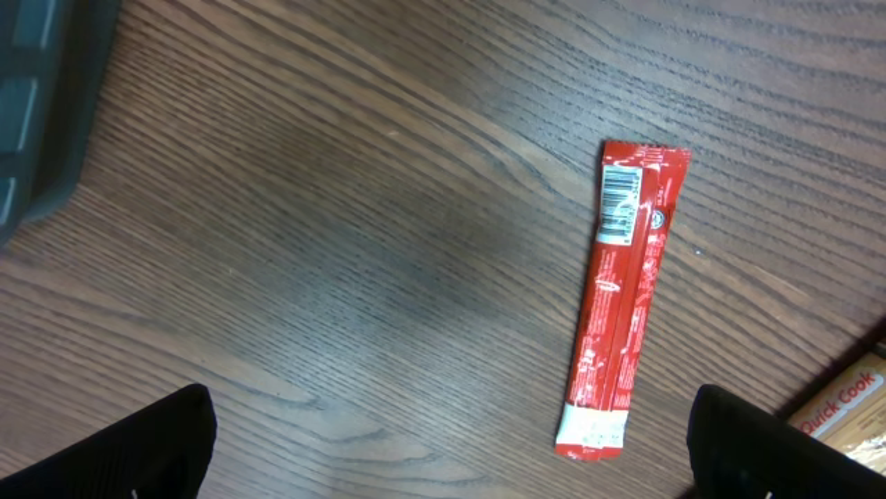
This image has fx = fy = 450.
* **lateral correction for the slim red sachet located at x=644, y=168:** right by 8 centimetres
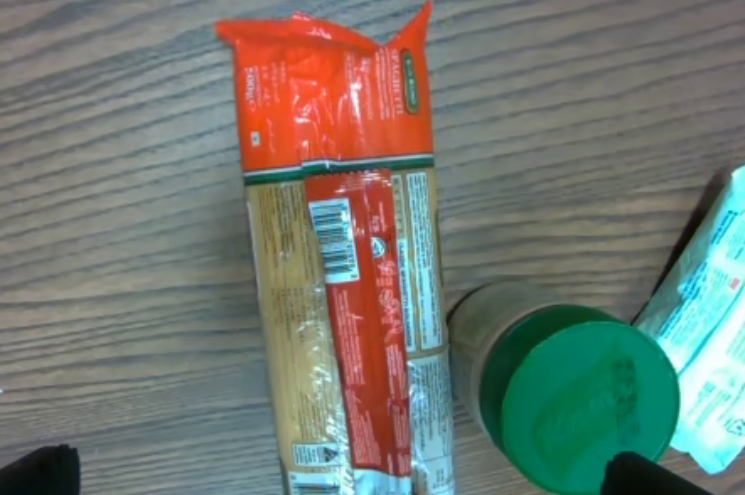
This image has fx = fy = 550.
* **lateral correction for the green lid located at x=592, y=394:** right by 9 centimetres
